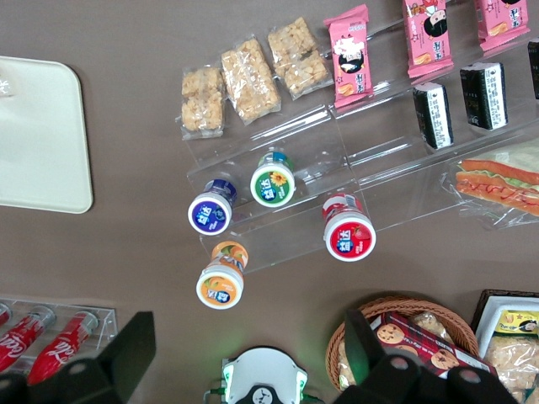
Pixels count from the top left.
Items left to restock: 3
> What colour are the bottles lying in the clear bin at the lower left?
The bottles at the lower left are red.
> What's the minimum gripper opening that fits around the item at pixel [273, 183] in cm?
roughly 5.3 cm
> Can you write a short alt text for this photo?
Overhead view of a robot workspace with snacks, small round-lidded containers, a wrapped sandwich and drink bottles around a clear plastic rack.
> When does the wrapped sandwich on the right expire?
Can't tell from the photo.
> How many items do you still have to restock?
I still have 3 items to restock.
